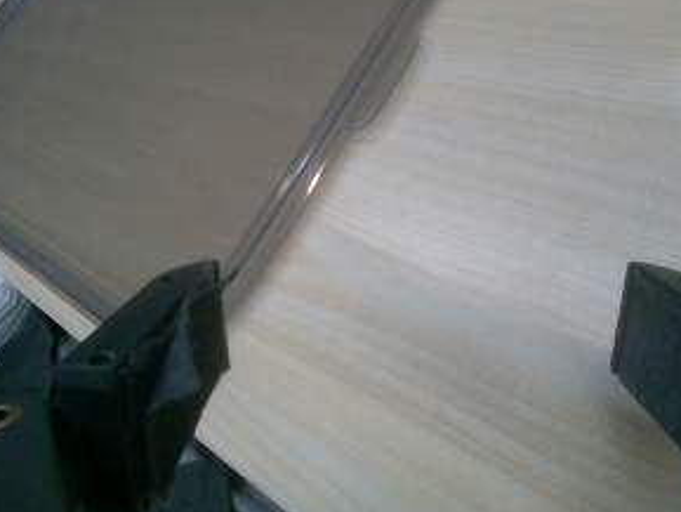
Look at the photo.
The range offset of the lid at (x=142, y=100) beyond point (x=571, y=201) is 11cm.
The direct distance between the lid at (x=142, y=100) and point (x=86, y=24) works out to 10cm.
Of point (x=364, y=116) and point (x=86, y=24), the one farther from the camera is point (x=86, y=24).
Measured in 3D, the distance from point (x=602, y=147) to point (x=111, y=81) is 24cm.
